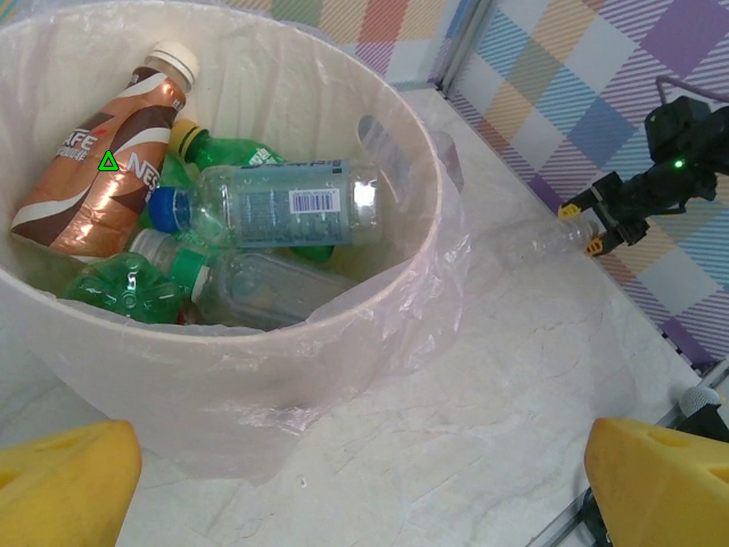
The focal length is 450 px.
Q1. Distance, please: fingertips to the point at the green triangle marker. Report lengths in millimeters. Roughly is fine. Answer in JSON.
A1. {"value_mm": 256}

